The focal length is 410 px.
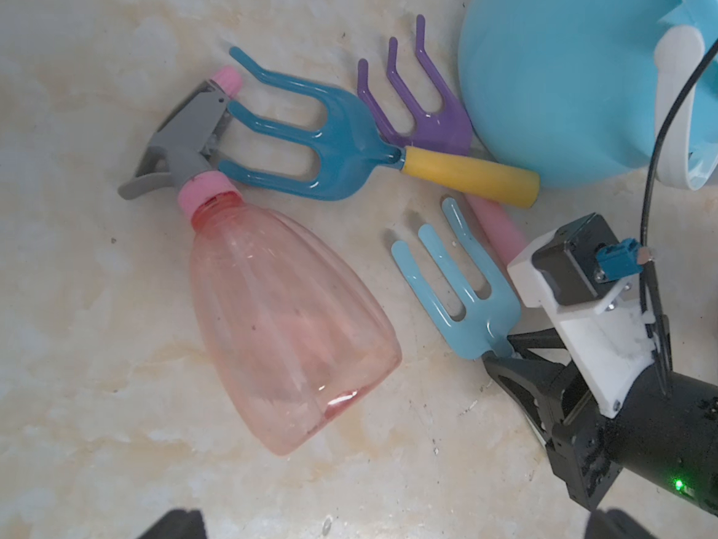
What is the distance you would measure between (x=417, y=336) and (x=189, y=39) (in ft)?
0.744

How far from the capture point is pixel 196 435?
23.3 cm

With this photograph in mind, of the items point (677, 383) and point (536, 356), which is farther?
point (536, 356)

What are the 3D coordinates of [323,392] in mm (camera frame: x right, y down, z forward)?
(-15, 52, 183)

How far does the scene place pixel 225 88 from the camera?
0.248 metres

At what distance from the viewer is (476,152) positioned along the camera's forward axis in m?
0.325

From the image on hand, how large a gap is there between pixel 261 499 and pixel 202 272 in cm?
13.3

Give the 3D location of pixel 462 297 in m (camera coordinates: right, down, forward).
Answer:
(0.078, 0.020, 0.300)

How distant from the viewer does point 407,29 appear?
315 millimetres

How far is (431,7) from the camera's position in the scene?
0.325 meters

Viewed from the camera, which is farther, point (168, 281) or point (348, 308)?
point (168, 281)

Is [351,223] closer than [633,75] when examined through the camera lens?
No

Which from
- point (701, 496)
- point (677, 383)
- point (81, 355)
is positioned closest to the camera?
point (701, 496)

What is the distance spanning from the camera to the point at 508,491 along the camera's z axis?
0.300m

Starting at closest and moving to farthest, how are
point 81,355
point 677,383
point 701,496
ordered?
point 701,496 < point 677,383 < point 81,355

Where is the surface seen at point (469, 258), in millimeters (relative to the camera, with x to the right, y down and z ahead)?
(86, -7, 312)

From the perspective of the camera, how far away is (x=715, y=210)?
0.433 m

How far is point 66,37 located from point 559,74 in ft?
0.886

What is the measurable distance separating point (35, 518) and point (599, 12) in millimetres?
355

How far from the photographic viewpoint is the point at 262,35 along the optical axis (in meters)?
0.274

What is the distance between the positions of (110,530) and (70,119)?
0.662 ft

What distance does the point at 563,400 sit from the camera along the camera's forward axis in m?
0.212

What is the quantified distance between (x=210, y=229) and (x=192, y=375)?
0.273 ft
